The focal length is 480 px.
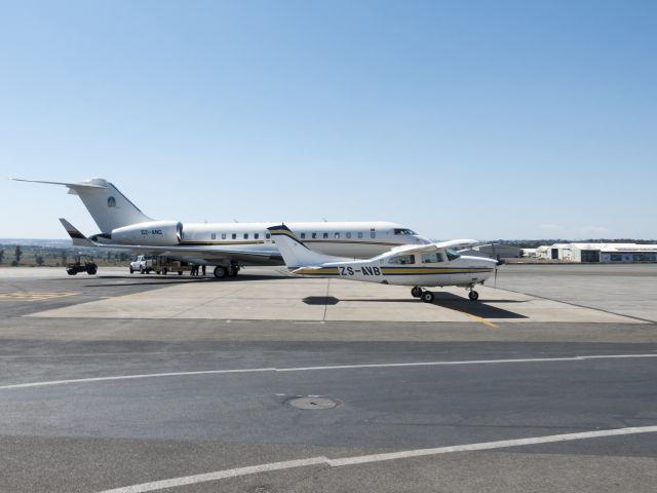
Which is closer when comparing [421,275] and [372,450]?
[372,450]

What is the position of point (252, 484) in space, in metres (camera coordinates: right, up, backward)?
(-0.81, -2.51, -5.07)

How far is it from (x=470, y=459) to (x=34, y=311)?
19.2 meters

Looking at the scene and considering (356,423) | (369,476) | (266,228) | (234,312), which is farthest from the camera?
(266,228)

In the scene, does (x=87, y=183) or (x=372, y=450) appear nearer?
(x=372, y=450)

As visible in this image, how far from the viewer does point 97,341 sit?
13.3 m

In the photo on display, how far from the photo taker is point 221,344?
13023 millimetres

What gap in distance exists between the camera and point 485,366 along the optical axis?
10.6 metres

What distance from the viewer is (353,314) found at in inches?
751

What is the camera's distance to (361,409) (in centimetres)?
758

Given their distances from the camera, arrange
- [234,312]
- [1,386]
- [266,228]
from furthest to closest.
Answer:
1. [266,228]
2. [234,312]
3. [1,386]

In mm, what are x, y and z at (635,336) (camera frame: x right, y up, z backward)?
(9395, -2745, -14688)

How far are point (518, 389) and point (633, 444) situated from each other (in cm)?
257

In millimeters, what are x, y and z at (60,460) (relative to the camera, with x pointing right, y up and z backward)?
(-3122, -2489, -5590)

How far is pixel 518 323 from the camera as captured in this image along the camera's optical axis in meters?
17.2

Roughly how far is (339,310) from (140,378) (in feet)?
38.1

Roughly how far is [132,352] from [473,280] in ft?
54.6

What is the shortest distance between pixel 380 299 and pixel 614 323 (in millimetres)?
10655

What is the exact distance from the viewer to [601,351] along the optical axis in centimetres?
1227

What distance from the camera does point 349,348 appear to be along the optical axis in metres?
12.6

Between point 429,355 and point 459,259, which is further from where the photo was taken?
point 459,259

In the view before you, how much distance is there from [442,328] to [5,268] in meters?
66.7

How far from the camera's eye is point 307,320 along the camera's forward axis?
17.4 m
